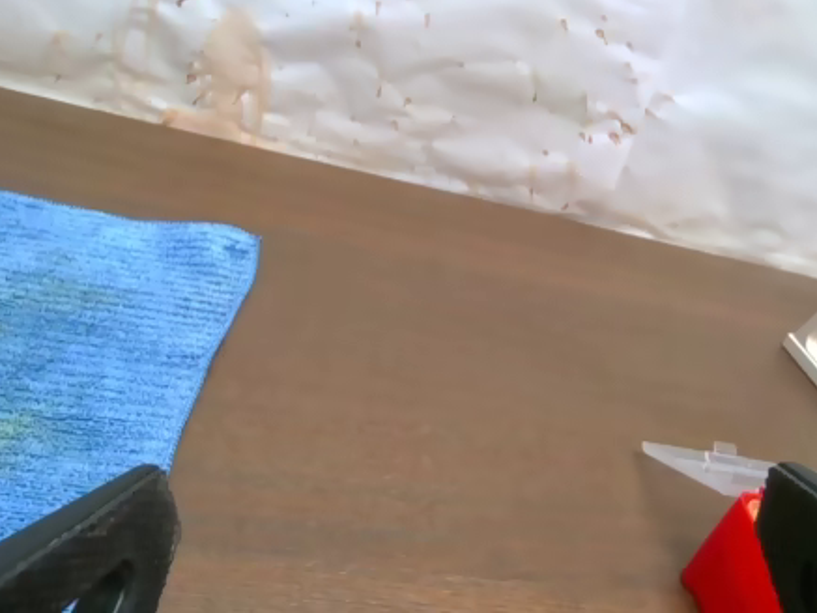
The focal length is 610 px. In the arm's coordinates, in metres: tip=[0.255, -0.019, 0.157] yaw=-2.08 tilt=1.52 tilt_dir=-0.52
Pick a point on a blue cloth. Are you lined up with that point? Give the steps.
Blue cloth: at (51, 307)
Spot straight below the gripper: below the picture
Error right in the picture ≈ -0.195 m
Error up in the picture ≈ 0.195 m
Picture right, in the arm's axes = (cos(yaw), sin(yaw)) = (cos(-2.08), sin(-2.08)) = (-0.487, -0.873)
Picture up, in the arm's axes = (-sin(yaw), cos(yaw)) = (0.873, -0.487)
Move = error right × picture right + error up × picture up = -0.195 × (-0.487, -0.873) + 0.195 × (0.873, -0.487) = (0.265, 0.075) m
Goal = tip + move = (0.255, -0.019) + (0.265, 0.075) = (0.520, 0.056) m
Distance to move = √(0.265² + 0.075²) = 0.275 m
Lined up (within 0.02 m)? 0.275 ≥ 0.02, so no
